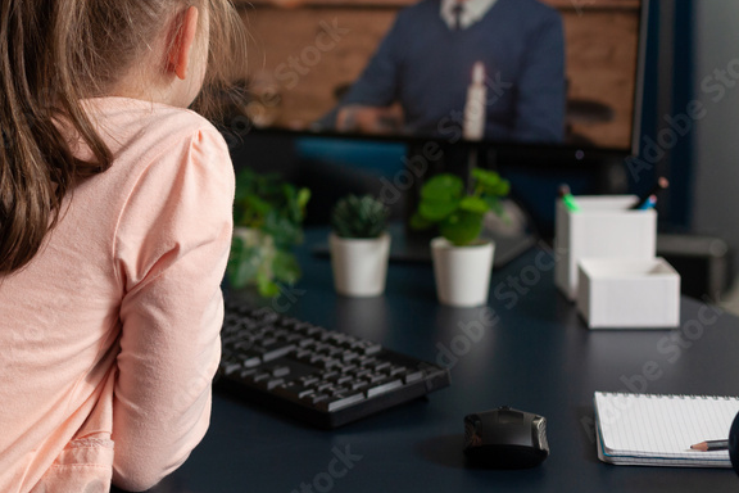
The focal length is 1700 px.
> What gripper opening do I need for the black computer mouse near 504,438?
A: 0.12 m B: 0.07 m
B
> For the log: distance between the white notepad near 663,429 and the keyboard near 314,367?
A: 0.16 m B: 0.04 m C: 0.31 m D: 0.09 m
C
